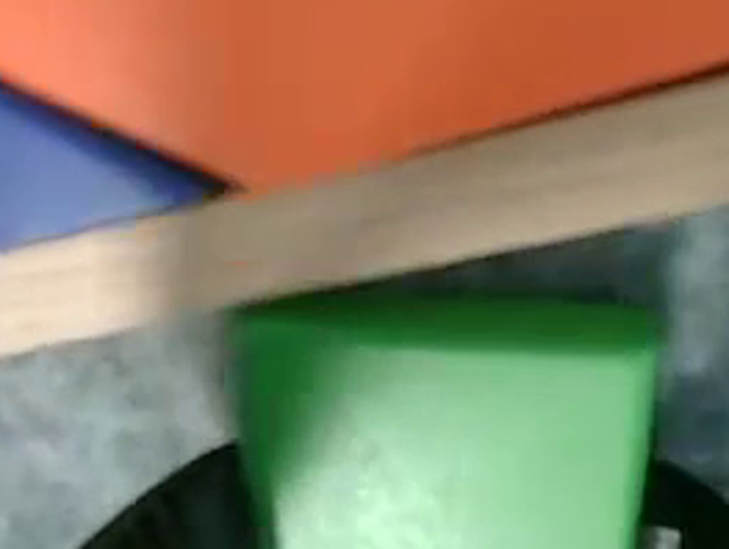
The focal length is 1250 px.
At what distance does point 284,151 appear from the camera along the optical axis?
0.098 meters

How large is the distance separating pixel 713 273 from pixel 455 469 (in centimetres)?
2.8

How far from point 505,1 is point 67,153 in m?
0.037

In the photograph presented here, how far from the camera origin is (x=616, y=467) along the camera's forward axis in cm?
10.2

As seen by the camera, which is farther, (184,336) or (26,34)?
(184,336)

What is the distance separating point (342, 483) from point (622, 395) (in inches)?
1.00

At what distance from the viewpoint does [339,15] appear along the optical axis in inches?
3.63

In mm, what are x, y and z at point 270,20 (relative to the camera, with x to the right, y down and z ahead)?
(-7, -19, 93)

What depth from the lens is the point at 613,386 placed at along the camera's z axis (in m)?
0.099

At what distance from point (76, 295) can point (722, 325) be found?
0.057 m

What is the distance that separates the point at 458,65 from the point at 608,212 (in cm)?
1.7

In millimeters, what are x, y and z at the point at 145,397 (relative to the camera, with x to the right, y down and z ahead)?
(-21, 12, 124)

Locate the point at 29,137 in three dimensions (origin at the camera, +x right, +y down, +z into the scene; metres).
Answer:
(-0.027, -0.011, 0.101)

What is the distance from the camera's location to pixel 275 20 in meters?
0.093

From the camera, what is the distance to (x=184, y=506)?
0.108 m

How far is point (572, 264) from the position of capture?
109 millimetres

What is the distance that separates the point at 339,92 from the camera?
9.5 cm

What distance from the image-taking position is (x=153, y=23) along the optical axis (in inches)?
3.73
